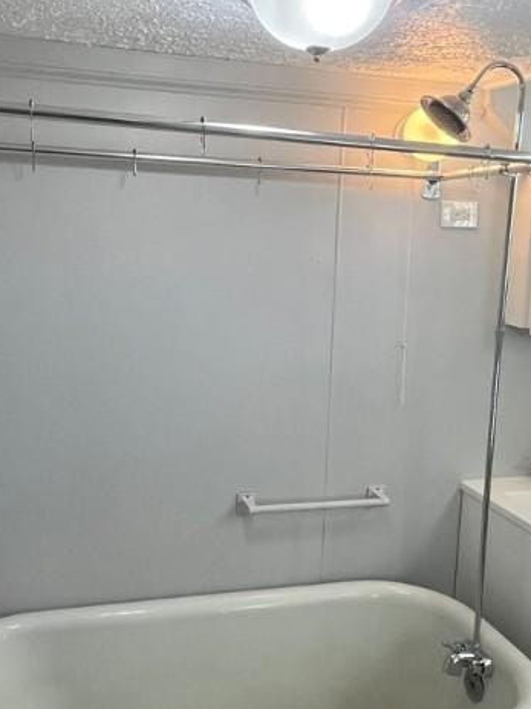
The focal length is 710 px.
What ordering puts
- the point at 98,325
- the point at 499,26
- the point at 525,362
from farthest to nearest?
the point at 525,362 → the point at 98,325 → the point at 499,26

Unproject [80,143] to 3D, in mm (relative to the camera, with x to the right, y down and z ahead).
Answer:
(-529, -604, 1964)

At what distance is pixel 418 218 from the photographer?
2.31 meters

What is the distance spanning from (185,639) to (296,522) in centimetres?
49

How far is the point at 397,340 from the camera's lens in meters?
2.36

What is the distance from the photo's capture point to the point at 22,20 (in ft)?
5.67

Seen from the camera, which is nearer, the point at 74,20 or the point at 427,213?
the point at 74,20

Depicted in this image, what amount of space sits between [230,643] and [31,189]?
149cm

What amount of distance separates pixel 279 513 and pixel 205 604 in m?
0.36

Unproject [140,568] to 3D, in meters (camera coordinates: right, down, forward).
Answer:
(-0.39, 0.67, 2.23)

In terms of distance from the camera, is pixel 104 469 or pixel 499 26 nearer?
pixel 499 26

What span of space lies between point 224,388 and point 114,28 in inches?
42.5

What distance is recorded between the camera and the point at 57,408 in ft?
6.77

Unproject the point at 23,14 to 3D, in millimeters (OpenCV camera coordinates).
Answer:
(-598, -841, 1676)

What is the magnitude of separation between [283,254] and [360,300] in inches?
11.8

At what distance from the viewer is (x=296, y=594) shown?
2.29 metres

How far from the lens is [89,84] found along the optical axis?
1.95 metres

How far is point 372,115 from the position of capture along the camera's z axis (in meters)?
2.23

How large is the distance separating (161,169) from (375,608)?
1.54 meters

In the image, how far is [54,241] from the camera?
199cm

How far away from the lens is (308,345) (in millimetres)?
2270

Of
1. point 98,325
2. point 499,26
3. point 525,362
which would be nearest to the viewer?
point 499,26
